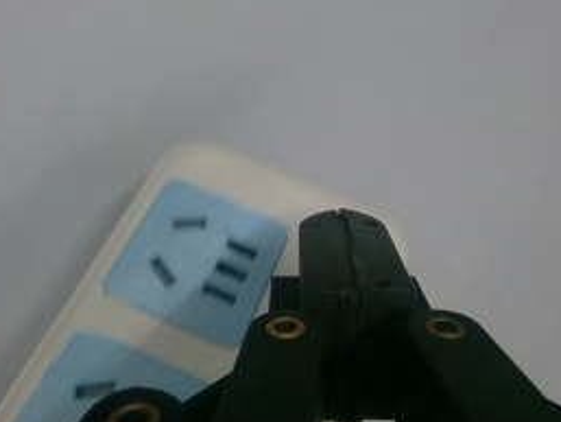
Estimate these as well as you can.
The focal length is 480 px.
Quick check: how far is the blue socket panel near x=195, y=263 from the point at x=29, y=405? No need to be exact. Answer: 4cm
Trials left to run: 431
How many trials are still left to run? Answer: There are 431 trials left to run.
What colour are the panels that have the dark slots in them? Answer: The panels with the dark slots are light blue.
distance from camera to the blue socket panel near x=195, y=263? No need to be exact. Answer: 11cm
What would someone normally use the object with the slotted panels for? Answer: It is normally used to plug in electrical devices and supply them with power.
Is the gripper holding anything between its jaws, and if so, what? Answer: Nothing, its jaws are empty.
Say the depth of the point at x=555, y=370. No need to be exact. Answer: 15cm
